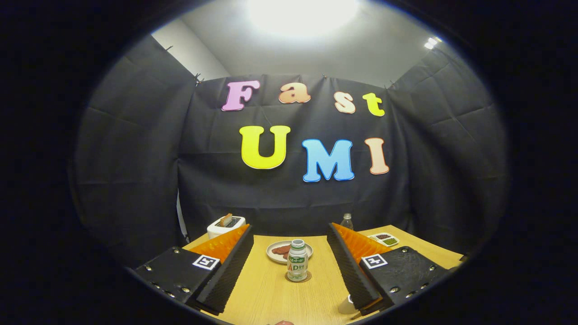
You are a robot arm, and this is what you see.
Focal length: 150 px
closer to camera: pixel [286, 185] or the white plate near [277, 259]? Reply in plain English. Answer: I'd say the white plate near [277, 259].
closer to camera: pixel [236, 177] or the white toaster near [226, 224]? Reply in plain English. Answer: I'd say the white toaster near [226, 224].
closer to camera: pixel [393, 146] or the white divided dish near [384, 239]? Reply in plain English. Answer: I'd say the white divided dish near [384, 239].
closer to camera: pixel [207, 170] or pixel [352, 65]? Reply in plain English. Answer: I'd say pixel [207, 170].
